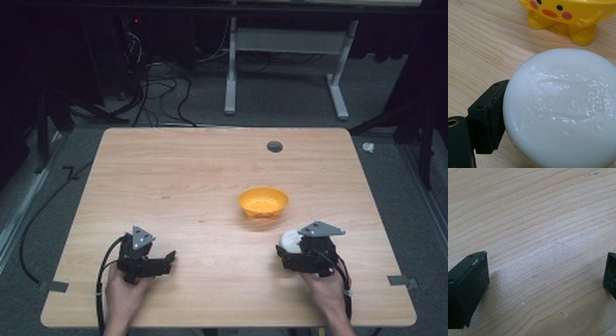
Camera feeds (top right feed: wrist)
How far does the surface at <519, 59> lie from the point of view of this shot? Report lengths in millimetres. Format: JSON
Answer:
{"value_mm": 171}
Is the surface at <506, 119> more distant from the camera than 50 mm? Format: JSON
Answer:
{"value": true}
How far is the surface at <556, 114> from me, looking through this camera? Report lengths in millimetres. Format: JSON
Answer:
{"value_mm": 67}
